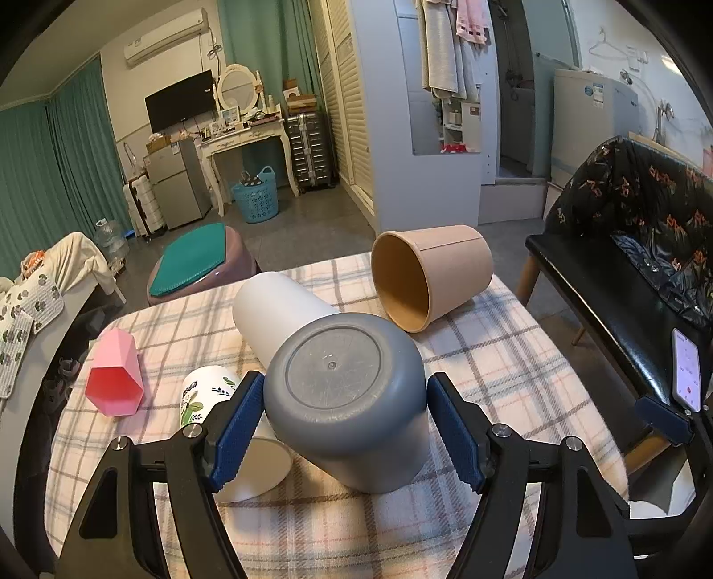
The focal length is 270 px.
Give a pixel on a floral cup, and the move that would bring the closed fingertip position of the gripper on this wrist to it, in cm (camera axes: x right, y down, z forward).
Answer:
[206, 395], offset (-8.8, 2.2, 2.0)

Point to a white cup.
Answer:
(276,311)

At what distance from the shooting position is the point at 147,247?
6.721 ft

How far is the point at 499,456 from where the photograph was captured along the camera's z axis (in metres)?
0.060

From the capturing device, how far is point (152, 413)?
205mm

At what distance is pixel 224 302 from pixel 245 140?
6.943ft

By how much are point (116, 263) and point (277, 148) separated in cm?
178.7

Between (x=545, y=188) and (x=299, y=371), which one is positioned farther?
(x=545, y=188)

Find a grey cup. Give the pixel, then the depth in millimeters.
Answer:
(348, 401), 90 millimeters

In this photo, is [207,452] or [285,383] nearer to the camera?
[207,452]

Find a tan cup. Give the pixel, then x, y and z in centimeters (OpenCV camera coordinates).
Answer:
[427, 280], at (5.8, -1.8, 18.9)

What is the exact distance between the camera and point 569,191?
489mm

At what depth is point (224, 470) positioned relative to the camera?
66 millimetres

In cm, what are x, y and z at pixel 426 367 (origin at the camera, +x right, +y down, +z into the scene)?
(6.6, 5.0, 21.4)

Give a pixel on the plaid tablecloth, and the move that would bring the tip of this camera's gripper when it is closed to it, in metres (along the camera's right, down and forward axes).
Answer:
[512, 379], offset (0.135, 0.025, 0.057)

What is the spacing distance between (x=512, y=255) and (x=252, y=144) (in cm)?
224.7

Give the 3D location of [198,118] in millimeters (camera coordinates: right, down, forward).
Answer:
(-1405, -1783, 1888)

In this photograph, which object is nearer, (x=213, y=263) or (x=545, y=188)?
(x=213, y=263)

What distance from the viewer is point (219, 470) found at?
63mm

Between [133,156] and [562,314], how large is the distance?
12.010ft

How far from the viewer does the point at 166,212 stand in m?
2.097

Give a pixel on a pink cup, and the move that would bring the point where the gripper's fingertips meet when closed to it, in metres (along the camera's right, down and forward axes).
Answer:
(116, 379), offset (-0.216, 0.035, 0.053)

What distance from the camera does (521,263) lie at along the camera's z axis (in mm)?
1140
